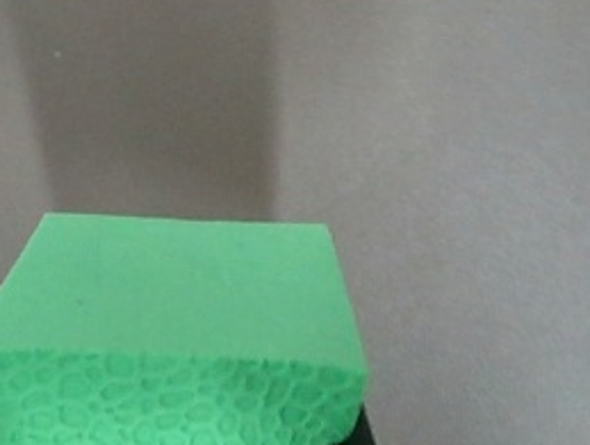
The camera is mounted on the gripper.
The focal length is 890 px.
[INFO] lens-to-spot at <69, 7> distance (metres): 0.239
[INFO] lens-to-green block at <162, 443> distance (metres): 0.133
[INFO] lens-to-spot at <160, 300> distance (metres): 0.146
[INFO] lens-to-spot at <383, 167> distance (metres): 0.250
[INFO] lens-to-spot at <342, 368> distance (metres): 0.132
[INFO] lens-to-spot at <345, 206> distance (metres): 0.255
[INFO] range the spot at <265, 26> to the green block at <162, 443> (metres): 0.137
